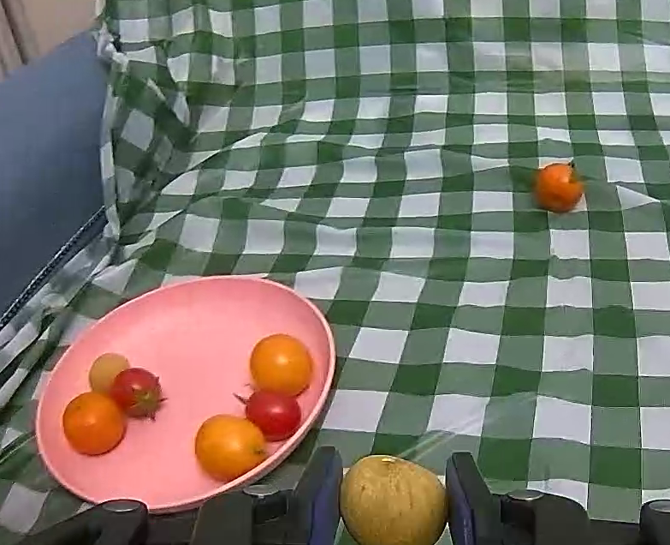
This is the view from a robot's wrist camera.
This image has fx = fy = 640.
(1) What depth does the camera see the surface at (646, 321) at?
Solution: 14.6 inches.
(2) How far apart are the surface at (266, 94) and the surface at (646, 321) in real space, point to point?
Solution: 18.9 inches.
(3) Say which is more distant from the camera: the surface at (310, 254) or the surface at (92, 470).
Solution: The surface at (310, 254).
